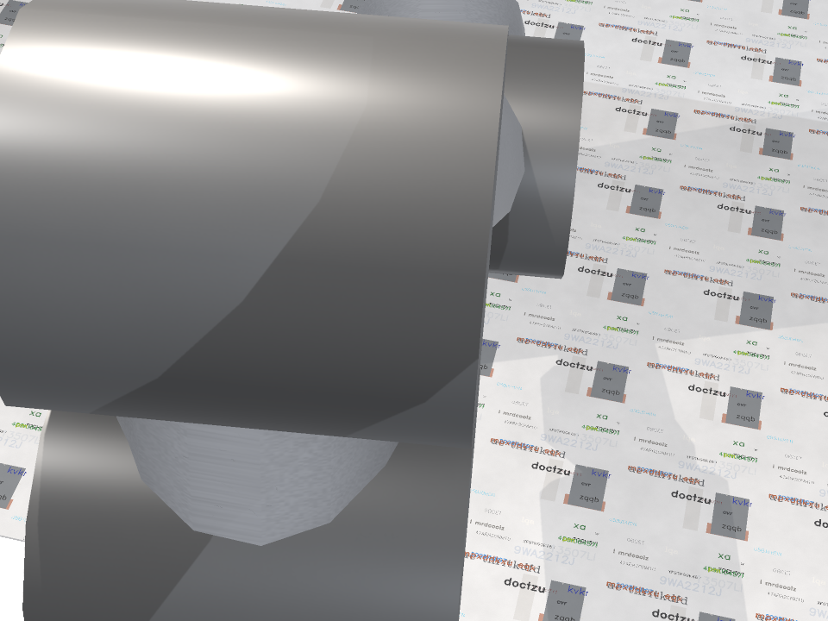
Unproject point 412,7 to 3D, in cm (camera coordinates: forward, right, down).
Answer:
(69.3, -0.1, -13.0)

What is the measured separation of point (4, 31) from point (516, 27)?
163.3 centimetres

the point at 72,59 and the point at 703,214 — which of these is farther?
the point at 703,214

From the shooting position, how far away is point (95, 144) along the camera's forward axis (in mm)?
345

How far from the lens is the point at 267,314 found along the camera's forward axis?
13.65 inches

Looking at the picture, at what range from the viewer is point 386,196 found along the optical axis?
0.34 meters

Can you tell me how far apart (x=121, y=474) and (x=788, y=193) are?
1712 mm

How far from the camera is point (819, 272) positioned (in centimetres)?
193.2

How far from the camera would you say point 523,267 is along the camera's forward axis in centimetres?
67.9

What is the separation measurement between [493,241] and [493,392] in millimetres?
1140

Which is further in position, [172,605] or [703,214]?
[703,214]

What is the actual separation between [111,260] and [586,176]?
1.72 m

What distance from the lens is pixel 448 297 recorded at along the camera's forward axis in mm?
342

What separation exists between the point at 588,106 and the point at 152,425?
5.846ft

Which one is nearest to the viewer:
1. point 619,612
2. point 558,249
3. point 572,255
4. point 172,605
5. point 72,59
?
point 72,59

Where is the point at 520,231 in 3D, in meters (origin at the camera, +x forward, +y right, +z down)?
(0.658, 0.043, -0.032)

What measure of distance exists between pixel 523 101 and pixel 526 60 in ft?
0.07

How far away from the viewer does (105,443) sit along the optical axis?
0.41 m

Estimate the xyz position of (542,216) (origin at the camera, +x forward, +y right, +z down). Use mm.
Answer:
(653, 52, -38)

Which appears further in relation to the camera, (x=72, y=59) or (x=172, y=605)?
(x=172, y=605)

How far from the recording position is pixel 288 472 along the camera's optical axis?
0.39 m

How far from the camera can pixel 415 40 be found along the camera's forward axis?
361mm

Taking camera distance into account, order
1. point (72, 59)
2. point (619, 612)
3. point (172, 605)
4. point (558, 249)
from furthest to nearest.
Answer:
point (619, 612)
point (558, 249)
point (172, 605)
point (72, 59)
